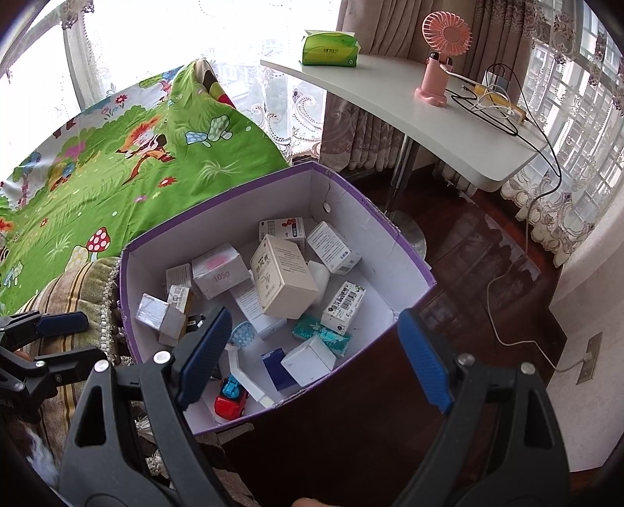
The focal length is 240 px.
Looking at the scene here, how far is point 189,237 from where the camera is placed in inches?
11.73

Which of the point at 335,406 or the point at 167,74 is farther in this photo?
the point at 335,406

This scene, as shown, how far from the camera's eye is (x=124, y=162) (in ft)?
1.244

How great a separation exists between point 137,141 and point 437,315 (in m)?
1.203

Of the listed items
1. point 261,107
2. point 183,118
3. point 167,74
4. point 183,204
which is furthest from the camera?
point 261,107

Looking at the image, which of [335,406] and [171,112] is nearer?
[171,112]

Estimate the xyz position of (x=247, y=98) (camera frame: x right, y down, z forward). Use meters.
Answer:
(-0.243, -0.510, 0.721)

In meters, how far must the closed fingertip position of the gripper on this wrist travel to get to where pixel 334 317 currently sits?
0.148

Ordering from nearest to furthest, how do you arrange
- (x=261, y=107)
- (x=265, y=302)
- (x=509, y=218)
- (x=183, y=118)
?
(x=265, y=302), (x=183, y=118), (x=261, y=107), (x=509, y=218)

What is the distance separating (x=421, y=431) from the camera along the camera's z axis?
61.1 centimetres

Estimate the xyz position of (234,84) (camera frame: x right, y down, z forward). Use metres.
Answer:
(-0.277, -0.538, 0.653)

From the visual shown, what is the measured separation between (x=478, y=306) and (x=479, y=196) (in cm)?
74.2

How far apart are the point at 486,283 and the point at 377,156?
860 mm

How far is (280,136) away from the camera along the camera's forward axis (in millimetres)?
859

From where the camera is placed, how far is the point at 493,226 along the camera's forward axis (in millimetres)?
1241

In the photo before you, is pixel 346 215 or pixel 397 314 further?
pixel 346 215

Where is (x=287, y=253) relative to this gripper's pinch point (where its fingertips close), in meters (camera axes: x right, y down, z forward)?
(-0.037, -0.023, 0.173)

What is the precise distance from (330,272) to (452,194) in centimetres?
140.4

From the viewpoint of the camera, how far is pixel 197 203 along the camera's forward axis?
11.39 inches

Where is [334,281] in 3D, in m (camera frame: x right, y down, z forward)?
(0.026, 0.057, 0.347)

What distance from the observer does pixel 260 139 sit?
353mm

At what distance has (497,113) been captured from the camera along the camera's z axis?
0.387 m

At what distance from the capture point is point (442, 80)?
305 millimetres

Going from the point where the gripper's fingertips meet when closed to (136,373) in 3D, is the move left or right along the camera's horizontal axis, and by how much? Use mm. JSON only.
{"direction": "left", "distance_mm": 64}

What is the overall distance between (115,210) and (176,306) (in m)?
0.206

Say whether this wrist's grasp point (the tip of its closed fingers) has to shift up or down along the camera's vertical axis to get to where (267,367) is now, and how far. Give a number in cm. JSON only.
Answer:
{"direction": "down", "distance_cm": 11.2}

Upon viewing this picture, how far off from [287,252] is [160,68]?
0.748 m
